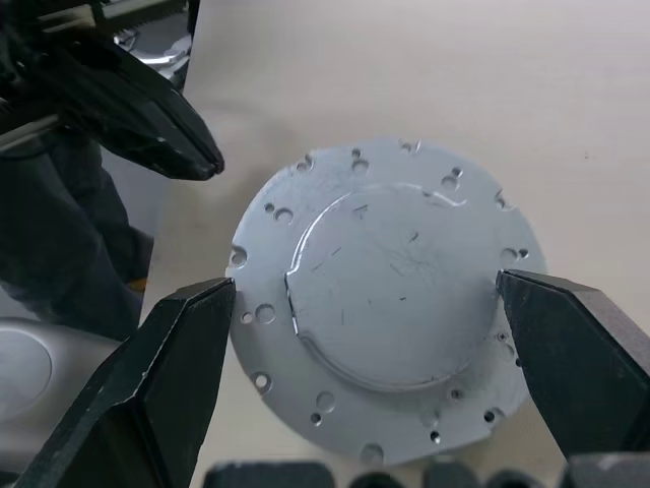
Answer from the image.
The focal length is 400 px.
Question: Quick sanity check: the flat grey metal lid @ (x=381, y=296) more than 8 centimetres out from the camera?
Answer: Yes

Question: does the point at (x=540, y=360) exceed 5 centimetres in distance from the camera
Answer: Yes

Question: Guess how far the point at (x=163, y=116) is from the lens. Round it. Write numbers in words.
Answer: Fourteen centimetres

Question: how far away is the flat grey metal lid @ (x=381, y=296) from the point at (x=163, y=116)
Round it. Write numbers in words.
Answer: Ten centimetres

